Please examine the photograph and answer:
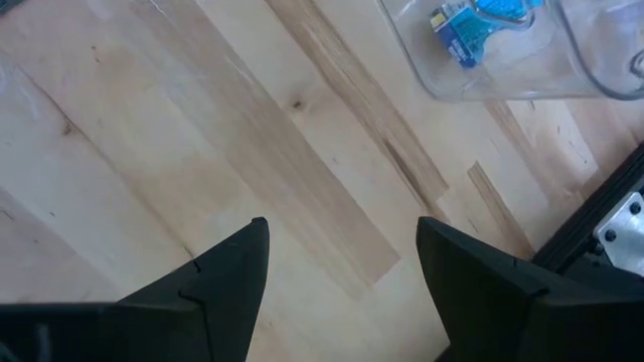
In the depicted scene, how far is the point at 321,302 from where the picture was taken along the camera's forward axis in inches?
8.35

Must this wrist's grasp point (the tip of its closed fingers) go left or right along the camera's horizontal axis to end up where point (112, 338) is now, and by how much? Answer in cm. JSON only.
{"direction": "left", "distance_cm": 3.3}

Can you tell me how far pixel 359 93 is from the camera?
20.5 cm

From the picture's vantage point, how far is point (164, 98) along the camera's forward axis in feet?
0.578

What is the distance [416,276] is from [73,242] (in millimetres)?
208

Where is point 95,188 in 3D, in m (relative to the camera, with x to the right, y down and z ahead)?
(-0.120, 0.004, 0.172)

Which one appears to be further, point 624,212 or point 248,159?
point 624,212

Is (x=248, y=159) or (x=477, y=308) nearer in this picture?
(x=477, y=308)

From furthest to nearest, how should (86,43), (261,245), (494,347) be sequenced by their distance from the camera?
(86,43) → (261,245) → (494,347)

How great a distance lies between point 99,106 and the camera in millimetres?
169

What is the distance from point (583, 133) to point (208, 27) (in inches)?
11.08

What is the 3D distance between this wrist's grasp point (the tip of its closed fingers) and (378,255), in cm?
11.8

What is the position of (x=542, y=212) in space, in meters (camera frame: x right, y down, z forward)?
(0.172, 0.025, 0.252)

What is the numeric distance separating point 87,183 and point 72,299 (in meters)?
0.064

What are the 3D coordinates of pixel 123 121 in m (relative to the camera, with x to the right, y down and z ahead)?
(-0.105, -0.032, 0.172)

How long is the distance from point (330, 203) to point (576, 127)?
205 millimetres

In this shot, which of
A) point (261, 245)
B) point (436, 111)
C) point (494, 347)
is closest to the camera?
point (494, 347)

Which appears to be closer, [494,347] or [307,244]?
[494,347]

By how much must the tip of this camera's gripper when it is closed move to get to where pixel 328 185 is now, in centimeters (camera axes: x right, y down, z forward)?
(-0.6, -1.6, 9.6)

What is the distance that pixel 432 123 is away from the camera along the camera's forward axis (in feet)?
0.721

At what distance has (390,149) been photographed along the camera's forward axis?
0.214 meters

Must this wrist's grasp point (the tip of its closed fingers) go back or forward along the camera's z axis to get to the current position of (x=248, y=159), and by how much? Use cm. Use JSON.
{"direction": "forward", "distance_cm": 8.2}

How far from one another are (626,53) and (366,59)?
22.1 cm

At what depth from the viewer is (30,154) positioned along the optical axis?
0.535ft

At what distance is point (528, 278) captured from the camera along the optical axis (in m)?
0.066

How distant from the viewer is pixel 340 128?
0.204 metres

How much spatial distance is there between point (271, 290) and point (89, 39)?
0.553 feet
